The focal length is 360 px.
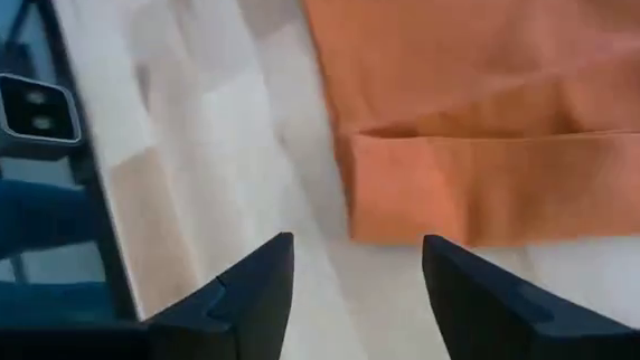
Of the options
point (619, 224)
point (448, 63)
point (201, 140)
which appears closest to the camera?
point (619, 224)

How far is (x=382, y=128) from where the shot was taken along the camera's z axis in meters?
0.19

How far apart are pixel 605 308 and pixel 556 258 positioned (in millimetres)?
27

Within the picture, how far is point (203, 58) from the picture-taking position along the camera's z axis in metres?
0.23

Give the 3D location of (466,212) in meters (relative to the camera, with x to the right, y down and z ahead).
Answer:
(0.069, 0.016, 0.169)

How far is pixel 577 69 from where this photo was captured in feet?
0.51

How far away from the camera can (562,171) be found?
155mm

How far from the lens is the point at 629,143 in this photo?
5.74 inches

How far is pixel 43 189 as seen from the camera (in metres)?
0.26

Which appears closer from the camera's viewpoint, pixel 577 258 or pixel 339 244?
pixel 577 258

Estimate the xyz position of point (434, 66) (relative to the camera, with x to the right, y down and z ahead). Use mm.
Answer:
(57, -56, 178)

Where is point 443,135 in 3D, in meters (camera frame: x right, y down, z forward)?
(0.060, -0.021, 0.176)

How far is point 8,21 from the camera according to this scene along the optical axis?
272mm

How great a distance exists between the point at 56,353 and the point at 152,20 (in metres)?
0.26

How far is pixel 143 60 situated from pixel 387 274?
21.0cm

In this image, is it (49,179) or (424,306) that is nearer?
(424,306)

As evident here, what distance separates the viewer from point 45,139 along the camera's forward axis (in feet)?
0.77

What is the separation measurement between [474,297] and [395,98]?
0.422ft

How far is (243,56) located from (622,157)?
19.7cm

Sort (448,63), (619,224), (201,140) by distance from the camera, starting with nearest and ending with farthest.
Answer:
(619,224)
(448,63)
(201,140)

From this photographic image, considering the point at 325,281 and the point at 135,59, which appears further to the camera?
the point at 135,59

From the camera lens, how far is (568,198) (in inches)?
6.05

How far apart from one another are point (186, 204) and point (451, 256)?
18.5cm
